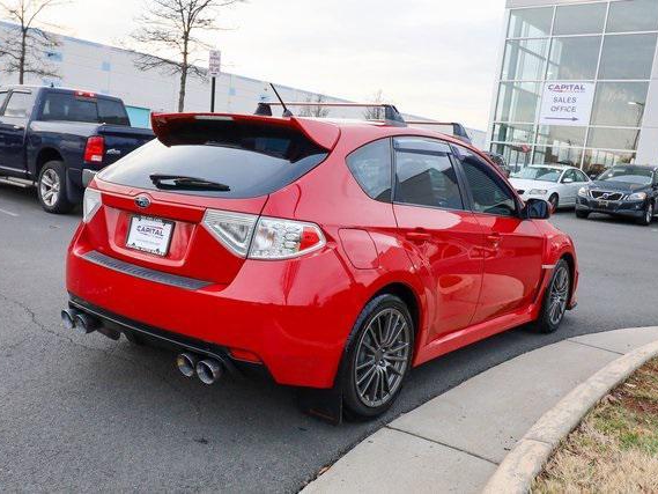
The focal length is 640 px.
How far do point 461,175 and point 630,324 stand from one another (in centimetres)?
307

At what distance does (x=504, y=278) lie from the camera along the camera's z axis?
4.71 m

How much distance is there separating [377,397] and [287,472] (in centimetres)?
83

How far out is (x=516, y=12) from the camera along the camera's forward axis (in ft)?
107

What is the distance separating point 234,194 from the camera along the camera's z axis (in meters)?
3.13

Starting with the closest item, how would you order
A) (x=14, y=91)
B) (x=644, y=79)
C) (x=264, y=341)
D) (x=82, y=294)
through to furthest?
(x=264, y=341) → (x=82, y=294) → (x=14, y=91) → (x=644, y=79)

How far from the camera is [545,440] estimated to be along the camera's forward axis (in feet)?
10.6

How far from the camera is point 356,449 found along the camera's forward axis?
3.25 m

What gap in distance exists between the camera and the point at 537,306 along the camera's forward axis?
5.42 meters

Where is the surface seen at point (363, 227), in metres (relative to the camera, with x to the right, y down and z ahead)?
(0.18, -0.10, 3.31)

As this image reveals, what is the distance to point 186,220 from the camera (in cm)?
319

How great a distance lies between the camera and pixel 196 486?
2.81 metres

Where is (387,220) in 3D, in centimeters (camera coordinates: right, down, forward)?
(32, -14, 348)

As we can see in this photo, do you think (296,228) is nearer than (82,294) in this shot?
Yes

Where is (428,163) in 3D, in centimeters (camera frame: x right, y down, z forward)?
(63, -53, 408)

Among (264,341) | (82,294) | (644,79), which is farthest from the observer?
(644,79)

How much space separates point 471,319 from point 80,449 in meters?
2.62

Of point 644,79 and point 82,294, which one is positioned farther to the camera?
point 644,79

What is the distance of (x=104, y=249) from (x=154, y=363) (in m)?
0.94

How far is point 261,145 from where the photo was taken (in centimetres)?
341

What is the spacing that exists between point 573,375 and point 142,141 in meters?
7.59

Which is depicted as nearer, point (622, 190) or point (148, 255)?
point (148, 255)

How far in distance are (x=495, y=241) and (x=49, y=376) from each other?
9.97ft
